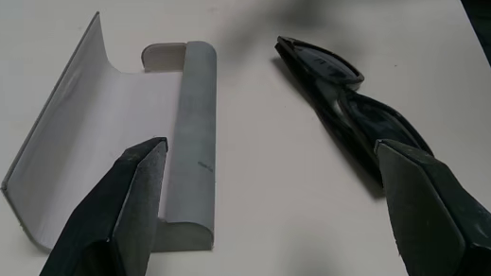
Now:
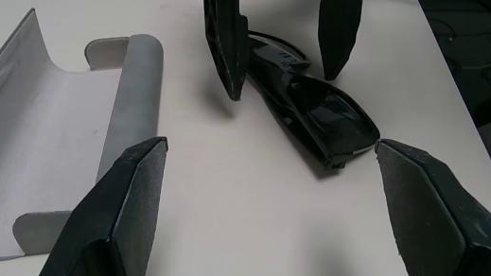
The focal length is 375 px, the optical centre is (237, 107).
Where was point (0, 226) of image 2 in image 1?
hidden
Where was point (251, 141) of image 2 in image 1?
[306, 154]
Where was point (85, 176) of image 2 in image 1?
hidden
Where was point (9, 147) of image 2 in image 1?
[77, 147]
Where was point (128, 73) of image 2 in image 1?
[188, 80]
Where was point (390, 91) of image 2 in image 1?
[442, 111]
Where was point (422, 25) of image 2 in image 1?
[473, 44]
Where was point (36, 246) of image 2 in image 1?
hidden
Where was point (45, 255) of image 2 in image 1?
hidden
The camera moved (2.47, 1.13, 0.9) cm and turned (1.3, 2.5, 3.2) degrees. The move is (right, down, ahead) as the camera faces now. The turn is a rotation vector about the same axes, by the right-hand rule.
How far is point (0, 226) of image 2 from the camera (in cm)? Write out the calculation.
Match in image 1: hidden, so can't triangulate
Depth by eye ~ 17.6 cm
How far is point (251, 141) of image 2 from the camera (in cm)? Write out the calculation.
Match in image 1: (306, 154)
Lens distortion: small
Corrected for the turn = (306, 154) rotated by (-1.3, -2.5, -3.2) degrees = (292, 159)
Parallax in x = 292 - 251 = 41 px
Pixels from centre = 292 - 237 = 55 px
Depth = (focal length * move right - pixels from centre * move ahead) / parallax = (375 * 2.47 - 55 * 0.9) / 41 = (926.25 - 49.5) / 41 = 876.75 / 41 = 21.4 cm
